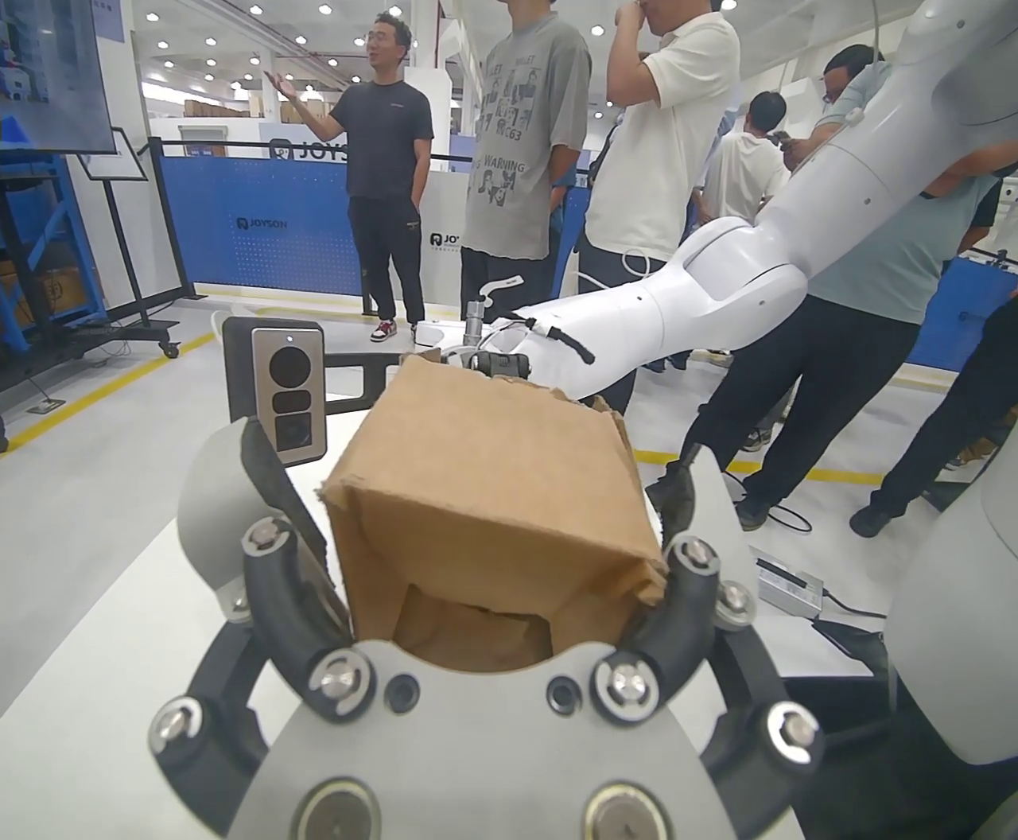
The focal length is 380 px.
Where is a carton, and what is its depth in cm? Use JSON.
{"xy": [485, 494], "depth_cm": 8.3}
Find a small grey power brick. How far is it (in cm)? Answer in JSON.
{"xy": [787, 585], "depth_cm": 109.9}
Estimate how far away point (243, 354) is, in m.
0.161
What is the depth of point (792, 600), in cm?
106.4
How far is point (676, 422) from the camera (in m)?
2.040
